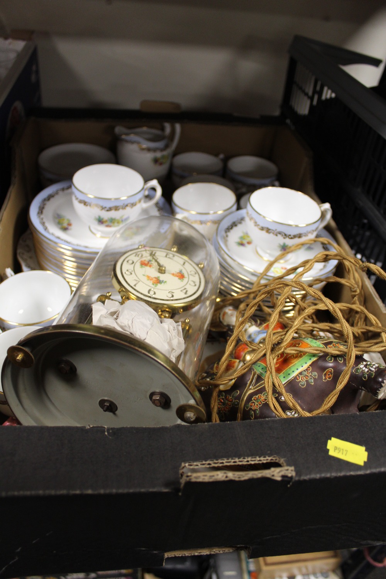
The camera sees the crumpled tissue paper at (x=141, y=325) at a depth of 21.7 inches.
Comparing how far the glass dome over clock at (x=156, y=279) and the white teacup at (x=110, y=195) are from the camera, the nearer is the glass dome over clock.
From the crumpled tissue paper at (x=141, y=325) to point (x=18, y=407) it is 5.4 inches.
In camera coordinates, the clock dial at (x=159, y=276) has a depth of 25.1 inches.
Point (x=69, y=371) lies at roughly 21.6 inches from the camera.
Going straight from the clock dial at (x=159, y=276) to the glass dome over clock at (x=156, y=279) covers 0.3 inches.
